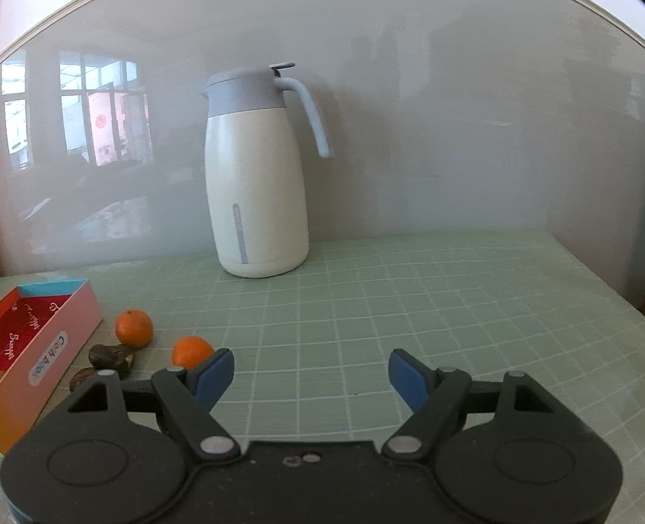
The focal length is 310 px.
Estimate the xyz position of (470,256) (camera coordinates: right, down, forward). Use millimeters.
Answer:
(216, -11, 430)

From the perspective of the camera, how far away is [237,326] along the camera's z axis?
31.6 cm

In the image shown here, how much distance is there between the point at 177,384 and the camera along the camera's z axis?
0.08 meters

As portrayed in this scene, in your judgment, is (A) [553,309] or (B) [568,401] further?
(A) [553,309]

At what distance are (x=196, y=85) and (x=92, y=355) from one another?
0.41 meters

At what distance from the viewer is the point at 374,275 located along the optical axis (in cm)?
39.5

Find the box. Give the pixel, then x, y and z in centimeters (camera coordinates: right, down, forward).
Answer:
(42,343), at (-27.0, 7.4, 21.1)

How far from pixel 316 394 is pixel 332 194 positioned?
331 mm

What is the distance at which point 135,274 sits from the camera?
1.457ft

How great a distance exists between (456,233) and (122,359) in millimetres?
508

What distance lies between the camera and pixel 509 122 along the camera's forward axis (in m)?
0.44

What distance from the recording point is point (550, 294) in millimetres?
326

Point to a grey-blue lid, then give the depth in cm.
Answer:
[245,93], 32.4 cm

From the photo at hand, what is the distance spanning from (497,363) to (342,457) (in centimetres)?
24.6

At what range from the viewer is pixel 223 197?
36.8 cm

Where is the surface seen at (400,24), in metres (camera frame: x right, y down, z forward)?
(0.122, -0.368, 0.381)

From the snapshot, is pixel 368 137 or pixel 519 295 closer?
pixel 519 295

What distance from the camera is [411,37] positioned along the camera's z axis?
0.39 m

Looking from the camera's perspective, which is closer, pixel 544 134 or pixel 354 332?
pixel 354 332
